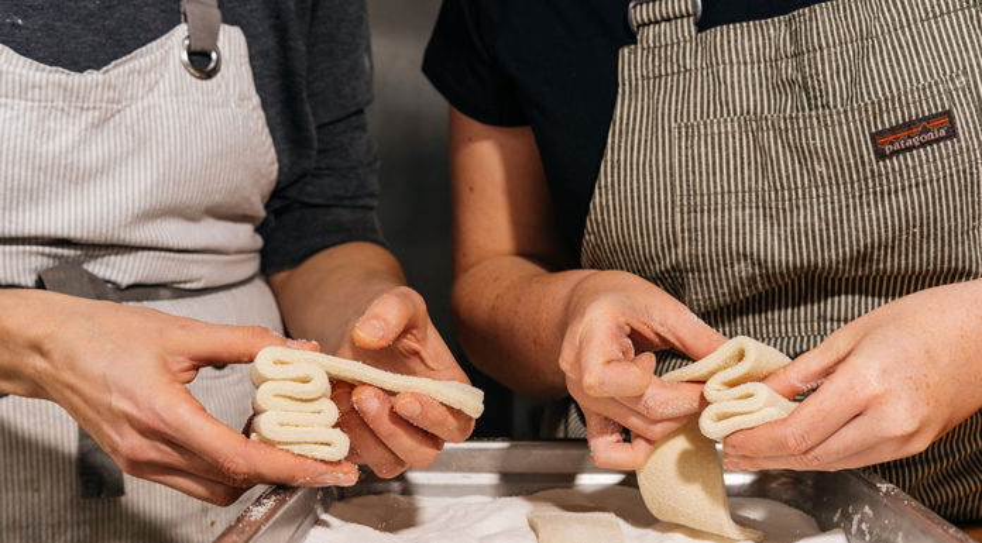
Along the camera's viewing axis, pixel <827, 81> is 681 mm out.
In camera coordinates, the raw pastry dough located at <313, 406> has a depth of 610 mm.
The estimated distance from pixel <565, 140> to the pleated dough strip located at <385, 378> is 204 mm.
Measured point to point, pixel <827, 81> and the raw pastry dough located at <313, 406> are 320 mm apart.
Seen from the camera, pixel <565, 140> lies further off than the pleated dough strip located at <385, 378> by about 125 mm.
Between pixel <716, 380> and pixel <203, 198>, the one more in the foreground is pixel <716, 380>.
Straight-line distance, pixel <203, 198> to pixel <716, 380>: 316 mm.
